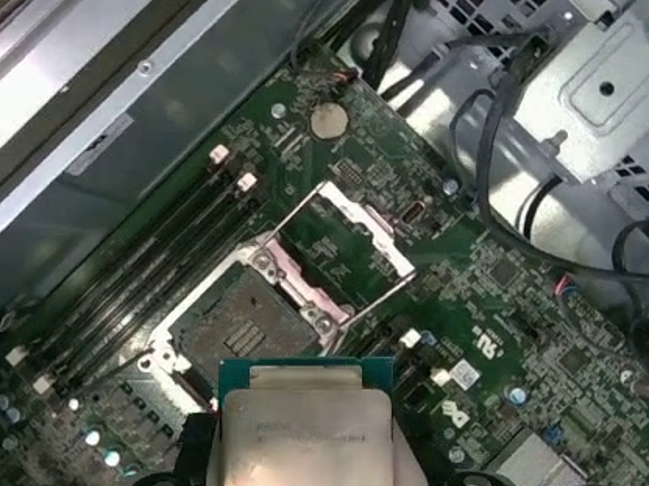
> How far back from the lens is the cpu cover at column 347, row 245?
Approx. 33 centimeters.
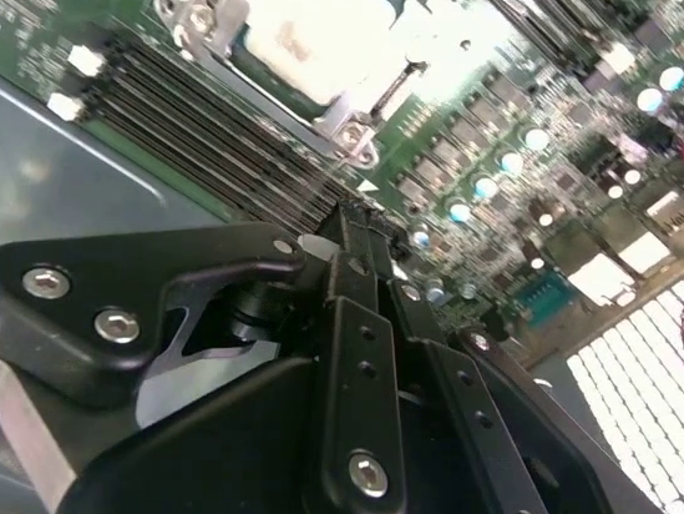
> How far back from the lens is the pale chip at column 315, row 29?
Approx. 17 centimeters.
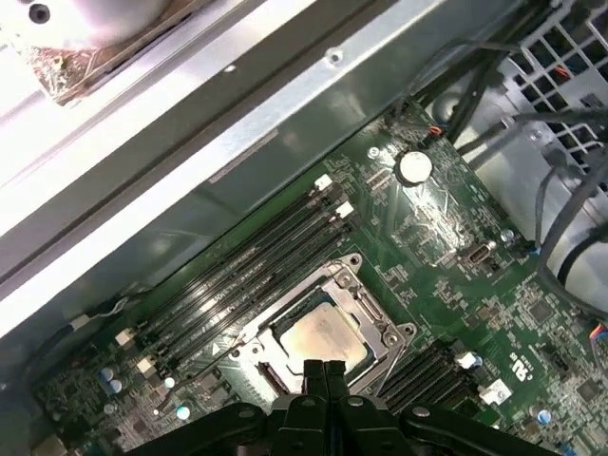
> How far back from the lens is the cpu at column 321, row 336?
Approx. 23 centimeters.
